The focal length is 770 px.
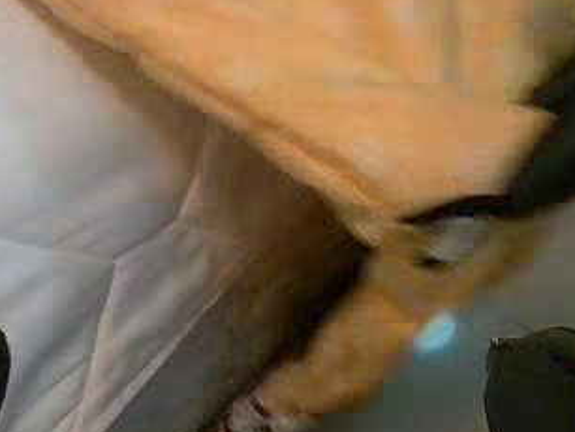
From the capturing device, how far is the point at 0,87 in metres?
0.277

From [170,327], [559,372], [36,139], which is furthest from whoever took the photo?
[170,327]

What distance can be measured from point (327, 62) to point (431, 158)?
0.153 ft

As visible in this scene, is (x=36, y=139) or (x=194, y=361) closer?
(x=36, y=139)

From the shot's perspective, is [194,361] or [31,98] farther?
[194,361]

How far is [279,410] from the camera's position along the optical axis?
52.6 cm

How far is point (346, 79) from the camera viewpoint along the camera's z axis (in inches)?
9.13

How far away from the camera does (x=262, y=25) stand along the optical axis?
250 millimetres

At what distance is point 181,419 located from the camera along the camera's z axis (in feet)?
1.470

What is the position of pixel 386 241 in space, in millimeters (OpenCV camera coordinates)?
(28, 8, 230)

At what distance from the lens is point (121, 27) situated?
263 mm

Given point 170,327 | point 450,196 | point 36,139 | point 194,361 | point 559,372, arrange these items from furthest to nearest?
1. point 194,361
2. point 170,327
3. point 36,139
4. point 450,196
5. point 559,372

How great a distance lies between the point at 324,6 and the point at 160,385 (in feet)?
0.641

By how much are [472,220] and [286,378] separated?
1.068ft

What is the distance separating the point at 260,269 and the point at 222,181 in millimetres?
72

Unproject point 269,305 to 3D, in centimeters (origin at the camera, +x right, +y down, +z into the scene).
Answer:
(-1.1, 5.2, 44.1)

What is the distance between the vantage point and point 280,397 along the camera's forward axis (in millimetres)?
520

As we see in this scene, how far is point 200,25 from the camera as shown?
0.823ft

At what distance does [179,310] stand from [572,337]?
25.1 cm

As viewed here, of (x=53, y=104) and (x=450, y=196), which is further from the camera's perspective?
(x=53, y=104)

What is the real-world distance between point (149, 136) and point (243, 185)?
0.055 meters

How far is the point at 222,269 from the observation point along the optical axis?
344 mm

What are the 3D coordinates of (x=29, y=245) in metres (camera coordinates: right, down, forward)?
(-0.093, 0.010, 0.271)
